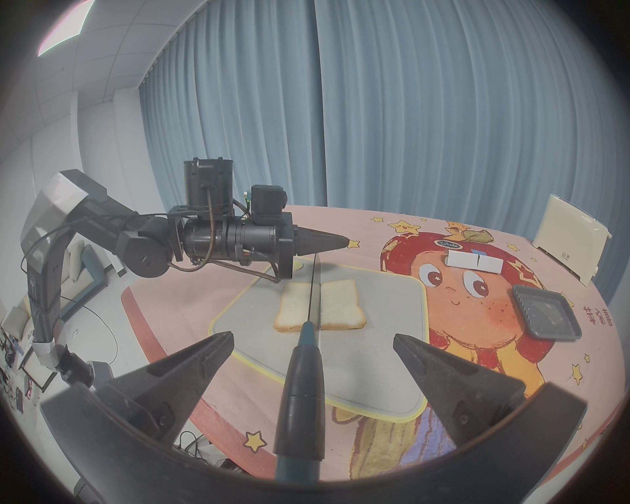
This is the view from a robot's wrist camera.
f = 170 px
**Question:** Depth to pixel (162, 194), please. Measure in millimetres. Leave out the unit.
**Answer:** 2160

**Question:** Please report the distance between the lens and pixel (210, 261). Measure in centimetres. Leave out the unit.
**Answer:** 18.7

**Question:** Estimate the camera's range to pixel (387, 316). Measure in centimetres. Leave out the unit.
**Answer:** 19.0

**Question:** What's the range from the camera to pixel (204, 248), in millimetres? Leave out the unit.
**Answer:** 177

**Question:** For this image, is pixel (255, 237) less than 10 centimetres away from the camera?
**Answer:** No.

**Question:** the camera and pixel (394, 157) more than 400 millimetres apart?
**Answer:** Yes.

